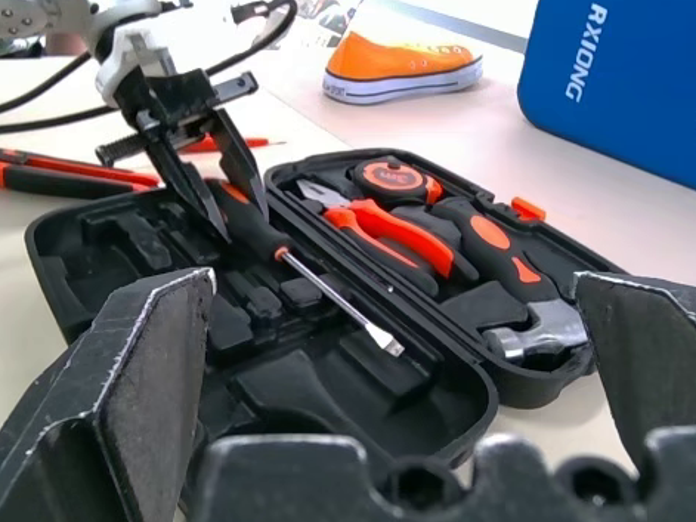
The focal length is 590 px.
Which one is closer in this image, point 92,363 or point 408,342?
point 92,363

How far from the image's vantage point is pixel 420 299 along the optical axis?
0.319 m

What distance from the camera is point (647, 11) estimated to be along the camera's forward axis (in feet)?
1.896

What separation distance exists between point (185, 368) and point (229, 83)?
0.975 ft

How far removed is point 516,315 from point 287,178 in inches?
8.07

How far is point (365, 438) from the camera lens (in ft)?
0.804

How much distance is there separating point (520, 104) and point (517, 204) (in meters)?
0.298

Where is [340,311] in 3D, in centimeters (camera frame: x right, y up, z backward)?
(-0.4, -2.7, -31.9)

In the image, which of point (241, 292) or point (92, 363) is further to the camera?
point (241, 292)

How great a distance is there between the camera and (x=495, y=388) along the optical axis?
10.45 inches

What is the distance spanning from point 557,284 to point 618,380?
0.283 meters

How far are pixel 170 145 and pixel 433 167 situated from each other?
22.2 centimetres

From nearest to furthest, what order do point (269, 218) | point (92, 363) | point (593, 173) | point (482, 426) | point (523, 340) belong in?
point (92, 363), point (482, 426), point (523, 340), point (269, 218), point (593, 173)

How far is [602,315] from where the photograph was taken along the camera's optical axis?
9.4 cm

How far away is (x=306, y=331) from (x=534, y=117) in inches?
19.27

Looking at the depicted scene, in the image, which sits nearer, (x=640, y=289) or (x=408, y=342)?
(x=640, y=289)

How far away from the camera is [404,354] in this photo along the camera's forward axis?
0.978 ft

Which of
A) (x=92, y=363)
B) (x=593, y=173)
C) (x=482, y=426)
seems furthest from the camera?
(x=593, y=173)

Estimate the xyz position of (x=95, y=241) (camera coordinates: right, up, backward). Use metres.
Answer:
(-0.151, 0.012, -0.348)

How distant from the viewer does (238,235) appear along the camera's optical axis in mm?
356

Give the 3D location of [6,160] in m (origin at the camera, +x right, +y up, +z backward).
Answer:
(-0.243, 0.072, -0.413)

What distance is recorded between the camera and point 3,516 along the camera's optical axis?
52mm

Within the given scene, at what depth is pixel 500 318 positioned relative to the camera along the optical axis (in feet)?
1.059
